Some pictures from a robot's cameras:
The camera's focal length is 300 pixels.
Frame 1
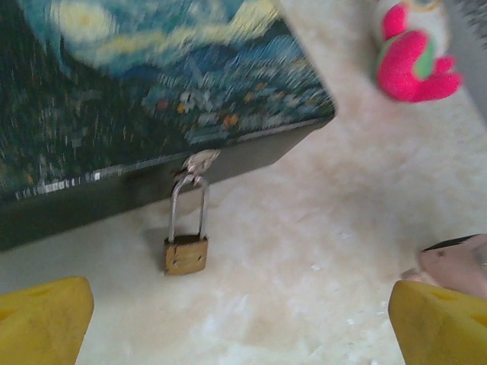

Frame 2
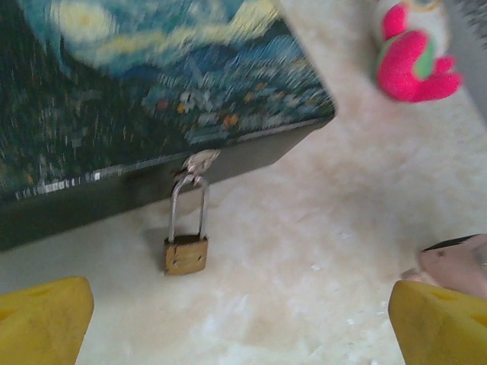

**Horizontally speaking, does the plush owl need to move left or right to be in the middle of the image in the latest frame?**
left

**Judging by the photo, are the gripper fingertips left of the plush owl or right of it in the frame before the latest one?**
left

